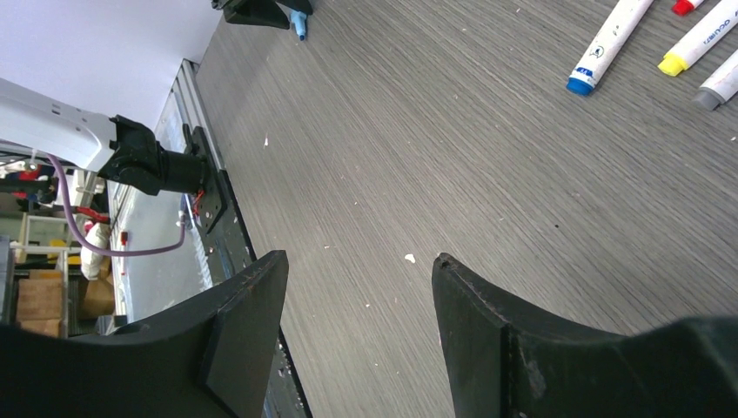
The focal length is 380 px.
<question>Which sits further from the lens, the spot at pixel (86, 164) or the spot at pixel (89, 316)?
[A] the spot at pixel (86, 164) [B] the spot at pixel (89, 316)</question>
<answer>[B] the spot at pixel (89, 316)</answer>
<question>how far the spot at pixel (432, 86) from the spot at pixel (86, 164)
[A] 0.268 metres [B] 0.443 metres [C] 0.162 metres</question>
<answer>[B] 0.443 metres</answer>
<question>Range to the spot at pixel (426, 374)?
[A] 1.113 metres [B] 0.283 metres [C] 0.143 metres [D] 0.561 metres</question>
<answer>[B] 0.283 metres</answer>
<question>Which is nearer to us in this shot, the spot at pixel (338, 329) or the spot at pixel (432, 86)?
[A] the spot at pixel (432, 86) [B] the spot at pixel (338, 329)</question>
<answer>[A] the spot at pixel (432, 86)</answer>
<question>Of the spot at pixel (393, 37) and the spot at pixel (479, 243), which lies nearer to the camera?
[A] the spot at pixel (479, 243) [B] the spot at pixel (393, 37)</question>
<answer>[A] the spot at pixel (479, 243)</answer>
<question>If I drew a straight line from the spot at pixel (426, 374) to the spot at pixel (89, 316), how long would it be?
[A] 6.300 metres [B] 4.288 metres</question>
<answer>[B] 4.288 metres</answer>
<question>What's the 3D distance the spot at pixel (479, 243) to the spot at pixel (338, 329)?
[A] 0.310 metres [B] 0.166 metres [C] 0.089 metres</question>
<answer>[B] 0.166 metres</answer>
